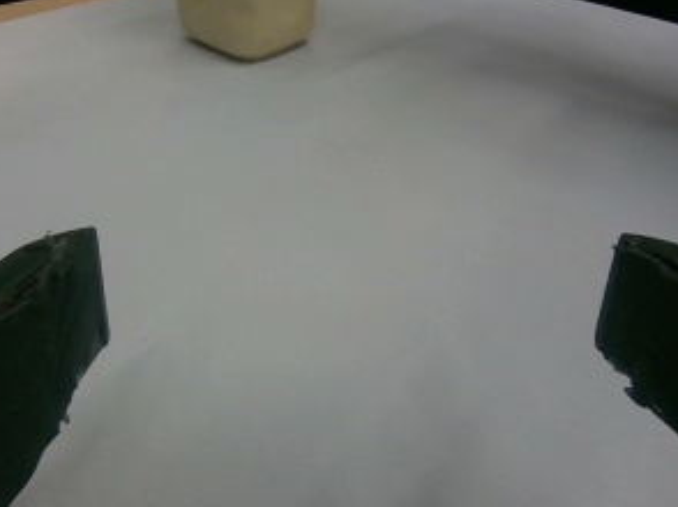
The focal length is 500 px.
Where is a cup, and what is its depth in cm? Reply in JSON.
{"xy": [247, 1], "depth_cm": 32.6}
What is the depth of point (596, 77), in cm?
38.4
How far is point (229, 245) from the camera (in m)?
0.218
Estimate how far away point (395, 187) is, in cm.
25.8
